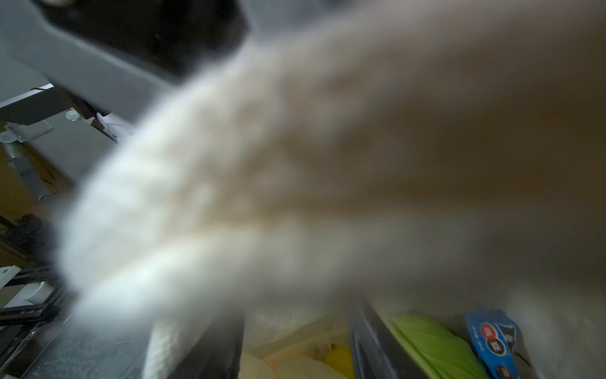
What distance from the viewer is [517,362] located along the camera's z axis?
0.185m

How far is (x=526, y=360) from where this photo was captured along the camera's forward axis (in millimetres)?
185

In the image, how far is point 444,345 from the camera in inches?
7.37

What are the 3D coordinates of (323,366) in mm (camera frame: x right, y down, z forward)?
(31, 185, 225)

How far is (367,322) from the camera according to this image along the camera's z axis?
0.072 meters

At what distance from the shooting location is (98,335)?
0.426m

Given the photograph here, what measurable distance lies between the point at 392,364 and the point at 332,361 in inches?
9.19

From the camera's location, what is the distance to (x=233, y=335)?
79 millimetres

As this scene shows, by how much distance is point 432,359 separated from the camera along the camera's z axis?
18.0cm

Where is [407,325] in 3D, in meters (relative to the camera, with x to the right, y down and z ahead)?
(0.109, 0.131, 0.203)

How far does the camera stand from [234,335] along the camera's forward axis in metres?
0.080

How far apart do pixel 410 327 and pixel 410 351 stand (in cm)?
2.0

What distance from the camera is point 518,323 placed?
20.2 cm

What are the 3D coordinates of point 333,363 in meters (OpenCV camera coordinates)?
(0.043, 0.191, 0.236)
